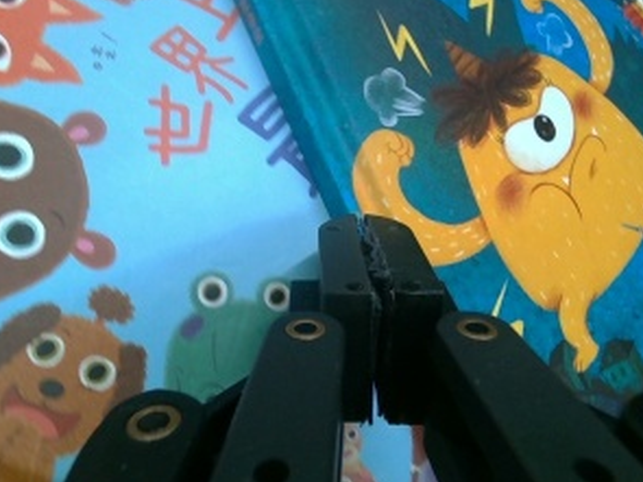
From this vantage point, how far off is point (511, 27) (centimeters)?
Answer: roughly 14.9 cm
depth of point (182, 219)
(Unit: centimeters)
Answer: roughly 10.1 cm
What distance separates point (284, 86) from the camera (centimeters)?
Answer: roughly 11.7 cm
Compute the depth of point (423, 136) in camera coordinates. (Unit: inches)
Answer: roughly 4.6 in
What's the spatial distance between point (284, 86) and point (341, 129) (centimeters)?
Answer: roughly 1.9 cm
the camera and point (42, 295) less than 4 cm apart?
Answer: no
